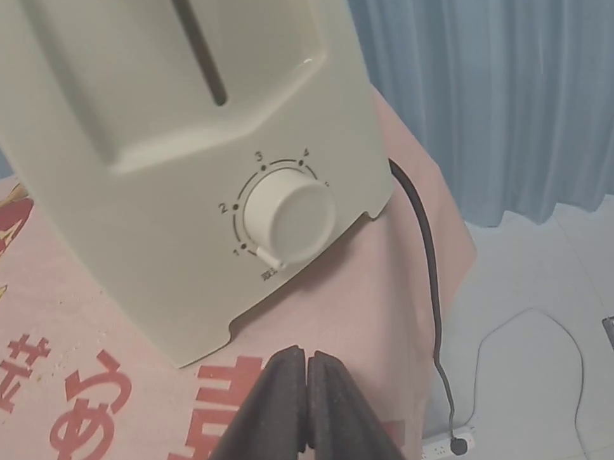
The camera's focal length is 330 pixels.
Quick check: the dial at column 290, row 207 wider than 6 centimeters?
no
